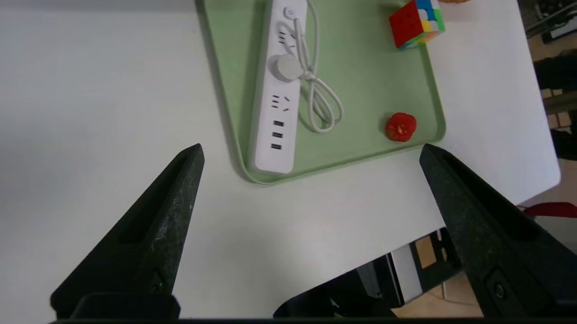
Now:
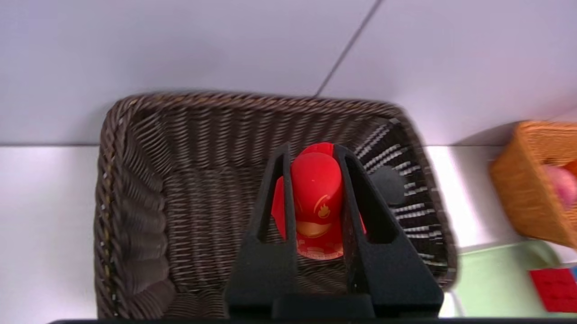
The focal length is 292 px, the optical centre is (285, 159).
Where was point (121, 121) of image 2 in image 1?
out of view
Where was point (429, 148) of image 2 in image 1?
out of view
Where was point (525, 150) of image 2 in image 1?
out of view
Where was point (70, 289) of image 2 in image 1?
out of view
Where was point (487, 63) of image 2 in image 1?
out of view
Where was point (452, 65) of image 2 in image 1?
out of view
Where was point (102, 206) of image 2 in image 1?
out of view
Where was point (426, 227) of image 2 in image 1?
out of view
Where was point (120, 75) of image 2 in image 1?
out of view
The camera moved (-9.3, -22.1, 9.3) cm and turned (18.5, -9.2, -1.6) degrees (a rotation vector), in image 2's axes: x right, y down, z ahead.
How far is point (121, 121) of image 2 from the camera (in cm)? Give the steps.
In image 1: out of view, so can't triangulate
Depth ≈ 21.7 cm
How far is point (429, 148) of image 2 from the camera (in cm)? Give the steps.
In image 1: out of view, so can't triangulate
Depth ≈ 46.4 cm
